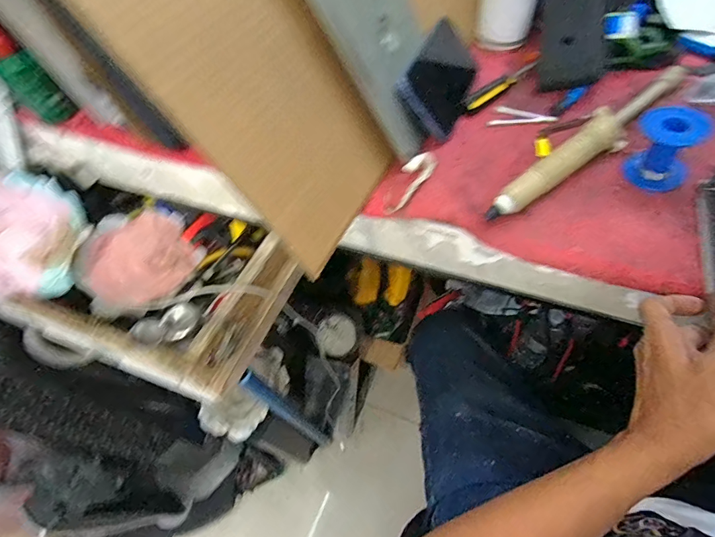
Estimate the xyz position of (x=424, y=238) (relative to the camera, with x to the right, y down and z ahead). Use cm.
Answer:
(6.9, -3.0, 41.8)

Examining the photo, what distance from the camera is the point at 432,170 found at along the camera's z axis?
1.306ft

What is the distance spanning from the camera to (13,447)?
724 mm

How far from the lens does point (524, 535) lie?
281mm

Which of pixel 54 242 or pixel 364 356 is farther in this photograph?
pixel 364 356

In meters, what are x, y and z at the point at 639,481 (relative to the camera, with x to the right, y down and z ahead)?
(0.190, 0.143, 0.272)

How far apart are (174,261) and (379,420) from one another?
687 mm

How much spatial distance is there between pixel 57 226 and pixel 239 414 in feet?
1.250

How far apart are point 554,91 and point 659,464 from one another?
0.404 m

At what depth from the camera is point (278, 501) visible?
1042 mm

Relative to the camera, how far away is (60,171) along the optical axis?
554 millimetres

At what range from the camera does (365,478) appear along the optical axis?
1.033 meters

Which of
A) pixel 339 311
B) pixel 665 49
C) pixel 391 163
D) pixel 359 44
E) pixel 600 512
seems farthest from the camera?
pixel 339 311

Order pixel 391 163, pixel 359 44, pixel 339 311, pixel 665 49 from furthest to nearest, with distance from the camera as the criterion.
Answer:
pixel 339 311 → pixel 665 49 → pixel 391 163 → pixel 359 44

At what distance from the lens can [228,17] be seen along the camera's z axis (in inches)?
12.23

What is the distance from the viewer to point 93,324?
52.5 centimetres

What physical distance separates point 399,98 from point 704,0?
0.448 metres

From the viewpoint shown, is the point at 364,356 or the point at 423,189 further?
the point at 364,356

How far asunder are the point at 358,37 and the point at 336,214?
15.9 centimetres

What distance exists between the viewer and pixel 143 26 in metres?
0.276

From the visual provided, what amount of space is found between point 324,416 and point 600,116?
0.782 metres

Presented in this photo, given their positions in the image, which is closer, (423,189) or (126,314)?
(423,189)

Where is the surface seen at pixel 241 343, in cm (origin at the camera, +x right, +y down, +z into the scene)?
(-13.4, 8.7, 49.5)
